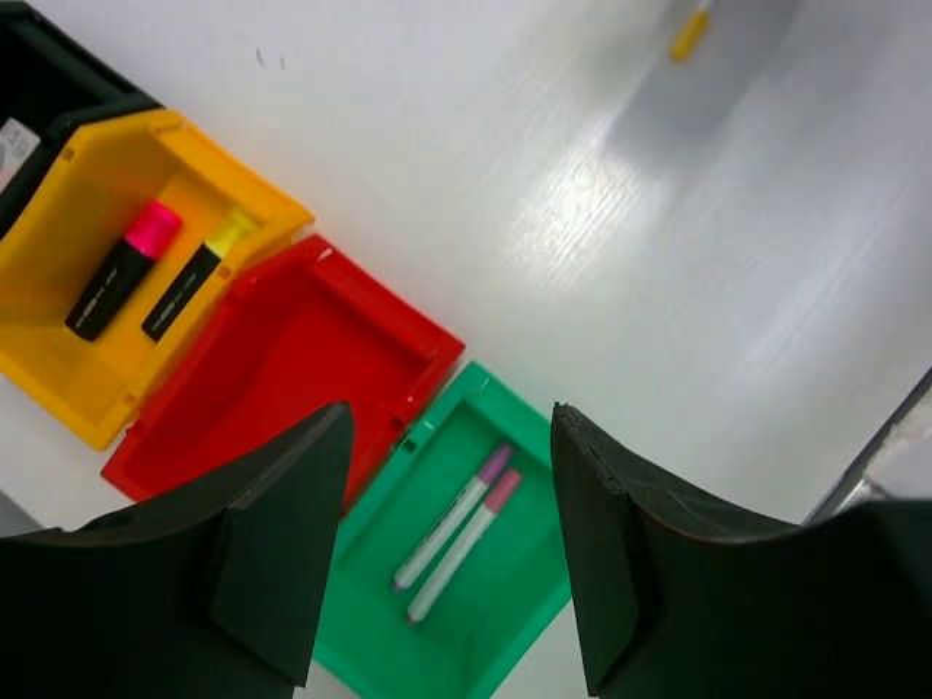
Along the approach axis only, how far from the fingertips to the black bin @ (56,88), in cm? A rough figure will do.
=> Approx. 30 centimeters.
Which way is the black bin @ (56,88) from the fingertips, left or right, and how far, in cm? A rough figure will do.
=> Should be 27 centimeters left.
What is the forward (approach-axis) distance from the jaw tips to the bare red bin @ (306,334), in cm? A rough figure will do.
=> 18 centimeters.
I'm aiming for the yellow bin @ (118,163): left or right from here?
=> For the yellow bin @ (118,163), it's left.
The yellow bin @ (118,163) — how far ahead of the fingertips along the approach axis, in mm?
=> Around 228 millimeters to go.
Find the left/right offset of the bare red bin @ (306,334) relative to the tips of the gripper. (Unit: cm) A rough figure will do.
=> About 10 centimeters left.
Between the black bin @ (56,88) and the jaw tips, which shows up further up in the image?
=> The black bin @ (56,88) is further up in the image.
